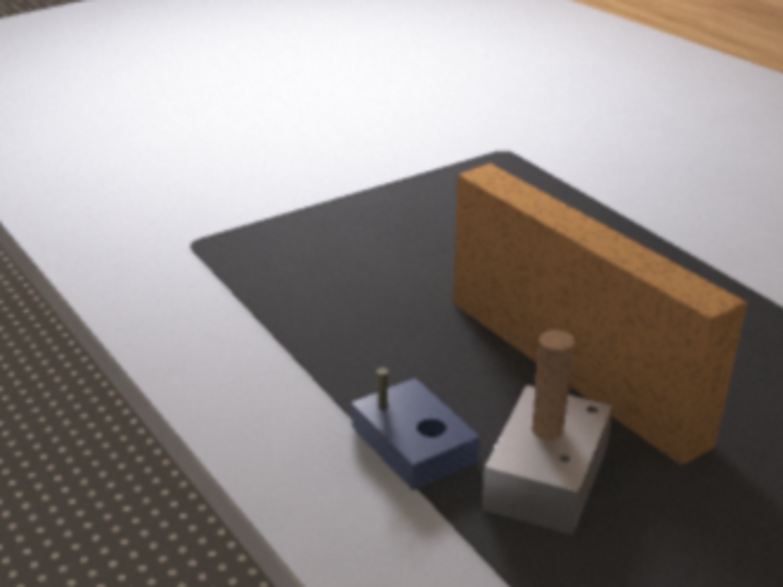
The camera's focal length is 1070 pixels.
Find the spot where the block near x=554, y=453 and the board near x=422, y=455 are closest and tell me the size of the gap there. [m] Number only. 0.014
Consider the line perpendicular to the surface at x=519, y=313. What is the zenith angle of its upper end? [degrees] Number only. 90
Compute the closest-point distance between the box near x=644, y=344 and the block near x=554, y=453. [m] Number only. 0.023
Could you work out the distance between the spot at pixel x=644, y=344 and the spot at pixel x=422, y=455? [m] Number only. 0.141
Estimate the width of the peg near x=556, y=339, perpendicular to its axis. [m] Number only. 0.018
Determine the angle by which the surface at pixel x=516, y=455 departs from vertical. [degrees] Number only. 90
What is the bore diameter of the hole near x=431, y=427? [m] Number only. 0.018
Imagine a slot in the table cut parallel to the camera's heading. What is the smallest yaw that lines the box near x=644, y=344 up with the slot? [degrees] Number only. 35
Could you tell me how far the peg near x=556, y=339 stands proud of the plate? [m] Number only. 0.061
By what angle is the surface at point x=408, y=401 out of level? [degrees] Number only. 0
